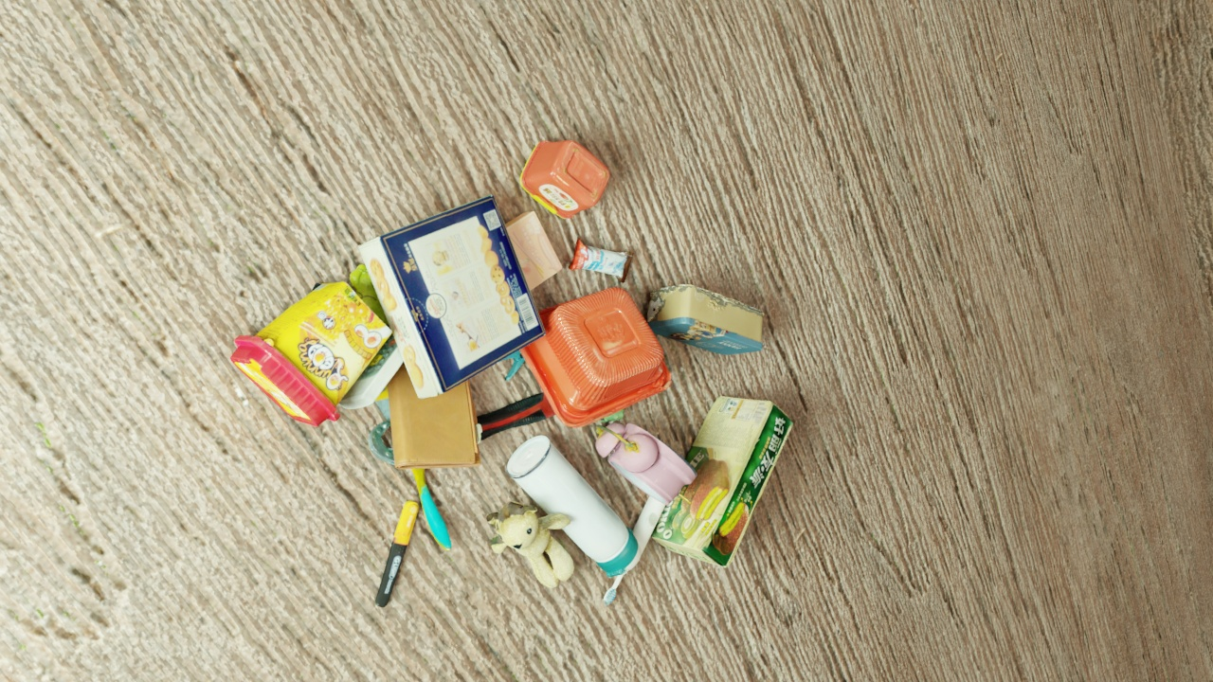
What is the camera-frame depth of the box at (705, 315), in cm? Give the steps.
Edges: (648, 301), (762, 337)
Real size across the line of sight ≈ 17.1 cm
Size in the image = √((762 − 648)² + (337 − 301)²) = 120 px
Focal length ≈ 870 px
Distance = focal length × real size ÷ size in the image = 870 × 17.1 ÷ 120 = 124.0 cm
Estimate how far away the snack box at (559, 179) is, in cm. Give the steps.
Edges: (532, 152), (599, 200)
Real size across the line of sight ≈ 10.5 cm
Size in the image = √((599 − 532)² + (200 − 152)²) = 82 px
Distance = focal length × real size ÷ size in the image = 870 × 10.5 ÷ 82 = 111.4 cm
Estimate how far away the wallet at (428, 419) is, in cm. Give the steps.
Edges: (405, 363), (404, 468)
Real size across the line of sight ≈ 12.1 cm
Size in the image = √((405 − 404)² + (468 − 363)²) = 105 px
Distance = focal length × real size ÷ size in the image = 870 × 12.1 ÷ 105 = 100.3 cm
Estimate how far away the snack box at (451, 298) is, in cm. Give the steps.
Edges: (425, 219), (484, 370)
Real size across the line of sight ≈ 18.3 cm
Size in the image = √((484 − 425)² + (370 − 219)²) = 162 px
Distance = focal length × real size ÷ size in the image = 870 × 18.3 ÷ 162 = 98.3 cm
